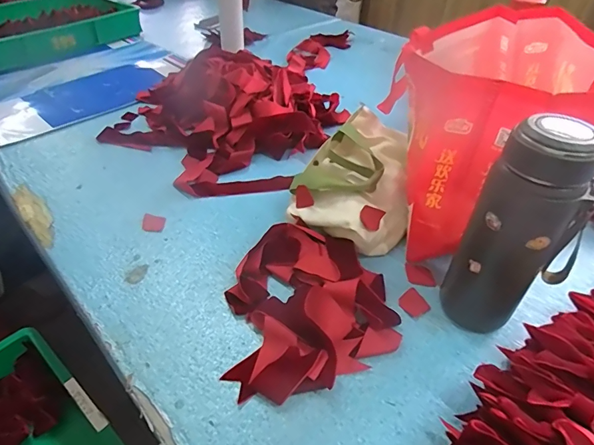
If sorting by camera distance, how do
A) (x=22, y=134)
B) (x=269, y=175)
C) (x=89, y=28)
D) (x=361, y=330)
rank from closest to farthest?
(x=361, y=330), (x=269, y=175), (x=22, y=134), (x=89, y=28)

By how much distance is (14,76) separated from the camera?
1.050 m

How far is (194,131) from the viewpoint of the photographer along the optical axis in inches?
32.04

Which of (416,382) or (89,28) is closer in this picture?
(416,382)

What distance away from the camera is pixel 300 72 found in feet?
3.465

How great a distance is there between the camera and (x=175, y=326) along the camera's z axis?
1.601 ft

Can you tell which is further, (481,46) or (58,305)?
(58,305)

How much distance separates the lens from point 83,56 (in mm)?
1161

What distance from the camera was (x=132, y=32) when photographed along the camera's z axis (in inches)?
48.85

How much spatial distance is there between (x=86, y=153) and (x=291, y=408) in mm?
629

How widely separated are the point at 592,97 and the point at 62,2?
4.882ft

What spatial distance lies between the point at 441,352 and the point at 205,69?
2.453 feet

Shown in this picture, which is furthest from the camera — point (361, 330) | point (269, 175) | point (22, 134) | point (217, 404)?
point (22, 134)

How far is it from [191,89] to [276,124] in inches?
9.99

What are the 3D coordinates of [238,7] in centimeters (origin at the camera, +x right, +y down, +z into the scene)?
(-15.5, -56.6, 107.1)

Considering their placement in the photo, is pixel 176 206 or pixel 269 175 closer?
pixel 176 206

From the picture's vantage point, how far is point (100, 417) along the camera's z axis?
1.851 feet

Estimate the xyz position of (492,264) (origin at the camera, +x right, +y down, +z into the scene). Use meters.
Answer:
(0.207, 0.045, 0.452)

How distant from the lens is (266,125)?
77.1 centimetres

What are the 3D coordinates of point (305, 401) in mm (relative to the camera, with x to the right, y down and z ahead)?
(8, 187, 428)

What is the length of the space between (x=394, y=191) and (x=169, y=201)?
0.359 metres

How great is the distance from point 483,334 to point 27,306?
100.2cm

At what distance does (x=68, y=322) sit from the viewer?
1.091 m
